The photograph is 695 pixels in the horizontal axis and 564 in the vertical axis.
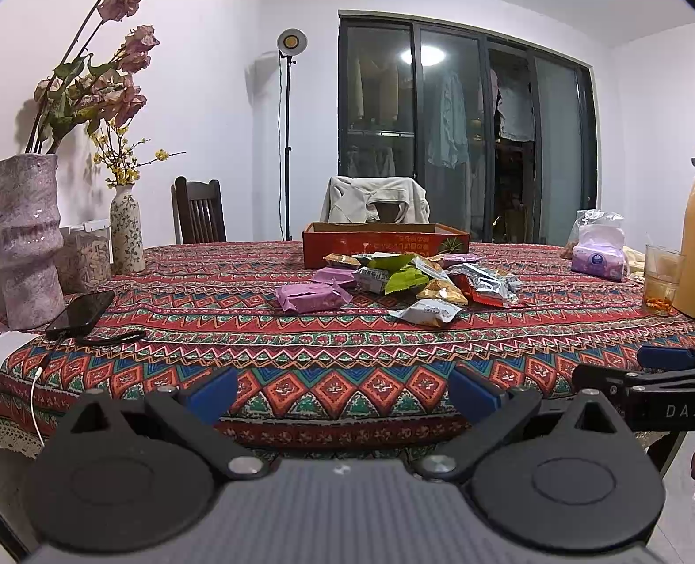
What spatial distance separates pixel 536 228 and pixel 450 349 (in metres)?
2.600

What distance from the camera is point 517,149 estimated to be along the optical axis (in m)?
2.869

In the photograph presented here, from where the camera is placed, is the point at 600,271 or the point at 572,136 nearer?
the point at 600,271

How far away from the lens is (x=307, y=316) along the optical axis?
0.379 metres

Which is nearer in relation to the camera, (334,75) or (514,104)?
(334,75)

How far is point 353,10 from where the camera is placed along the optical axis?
180.1 cm

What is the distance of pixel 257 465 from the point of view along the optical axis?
59mm

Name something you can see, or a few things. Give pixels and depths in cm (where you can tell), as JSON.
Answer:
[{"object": "shallow red cardboard box", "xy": [385, 247]}, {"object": "purple packet", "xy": [309, 298], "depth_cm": 38.6}, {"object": "silver packet", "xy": [428, 312], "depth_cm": 34.5}, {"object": "dark phone", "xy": [81, 312], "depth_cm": 33.6}, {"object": "table", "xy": [301, 347], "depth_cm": 29.8}]

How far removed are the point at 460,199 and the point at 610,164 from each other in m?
1.546

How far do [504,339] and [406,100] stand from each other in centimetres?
232.2

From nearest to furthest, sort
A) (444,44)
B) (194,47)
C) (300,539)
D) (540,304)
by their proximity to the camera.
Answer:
(300,539), (540,304), (194,47), (444,44)

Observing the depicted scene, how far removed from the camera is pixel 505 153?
9.462ft

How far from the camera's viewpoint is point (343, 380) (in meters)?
0.247

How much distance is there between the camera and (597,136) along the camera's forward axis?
208.2cm

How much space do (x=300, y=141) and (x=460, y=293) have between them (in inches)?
76.45

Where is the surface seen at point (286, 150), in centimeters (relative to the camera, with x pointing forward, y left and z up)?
(184.3, 36.2, 78.4)

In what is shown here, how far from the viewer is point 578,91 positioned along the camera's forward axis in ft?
6.687

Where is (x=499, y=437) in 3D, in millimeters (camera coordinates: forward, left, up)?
(67, -36, -37)
